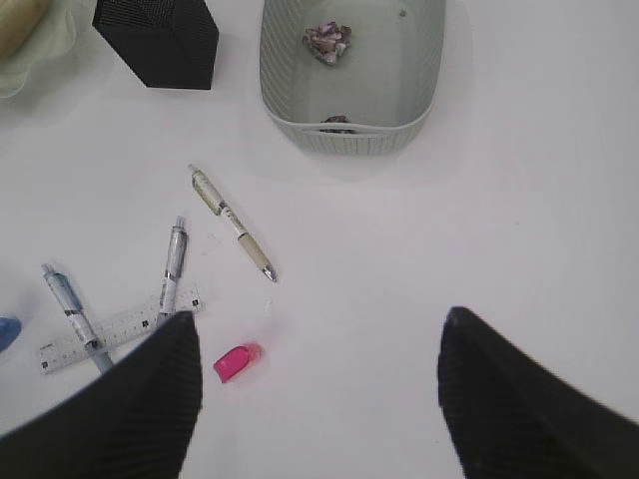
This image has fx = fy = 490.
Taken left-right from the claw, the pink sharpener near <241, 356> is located 2.4 inches to the left.
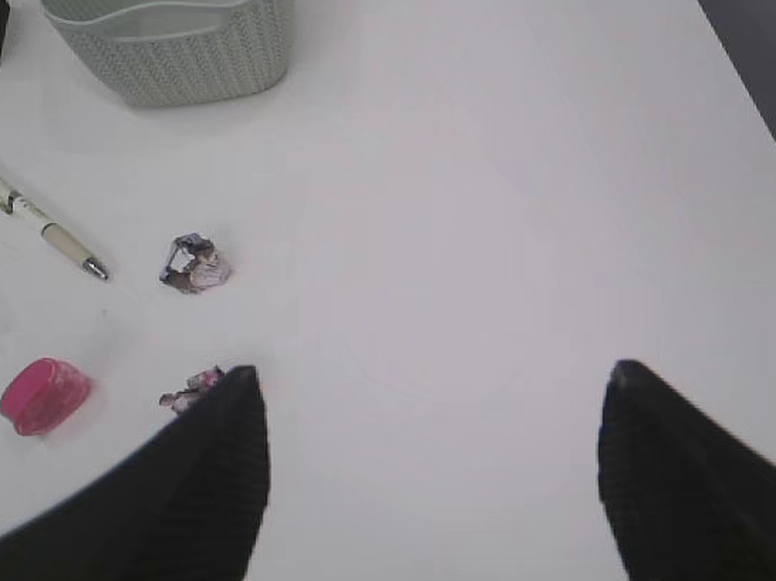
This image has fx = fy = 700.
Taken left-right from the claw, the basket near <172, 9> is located 5.7 inches to the left.
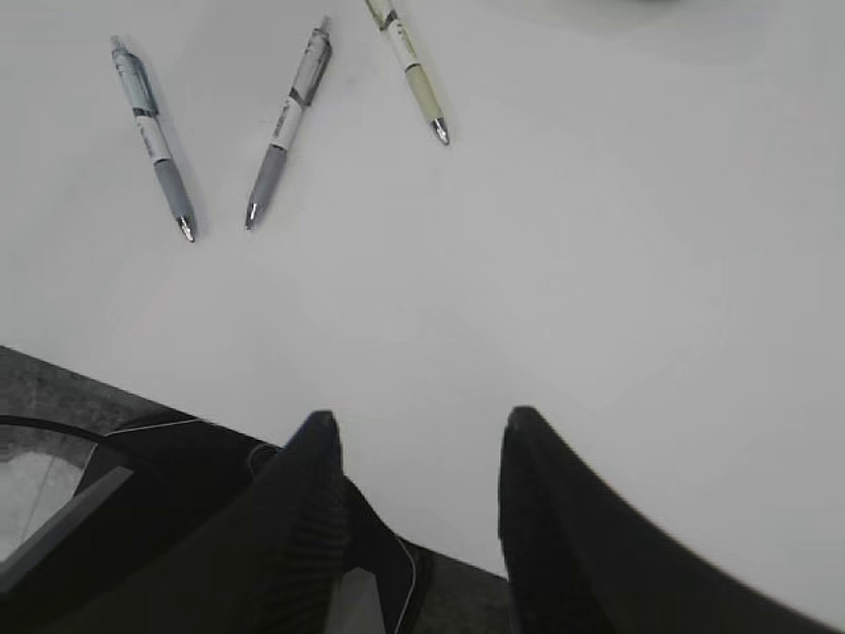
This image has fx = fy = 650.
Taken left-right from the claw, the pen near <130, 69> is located 7.0 inches to the left.
